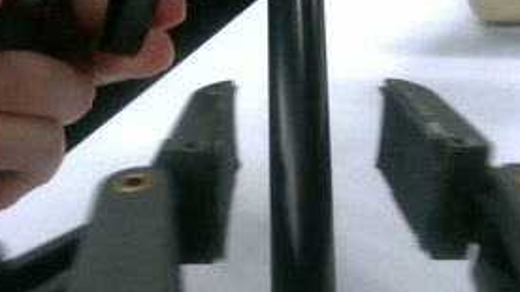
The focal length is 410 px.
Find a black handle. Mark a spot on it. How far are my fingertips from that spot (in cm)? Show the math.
Where the fingertips would meet: pixel (312, 149), depth ≈ 11.2 cm
Black handle: pixel (300, 146), depth ≈ 8.8 cm
Ahead = object depth - fingertip depth = 8.8 - 11.2 = -2.4 cm
Right of the fingertips ≈ -0.4 cm
Down from the fingertips ≈ -0.2 cm
Distance = √(ahead² + right² + down²) = √((-2.4)² + (-0.4)² + (-0.2)²) = 2.4 cm
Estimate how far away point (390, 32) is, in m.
0.305
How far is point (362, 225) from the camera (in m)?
0.181
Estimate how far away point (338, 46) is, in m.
0.330
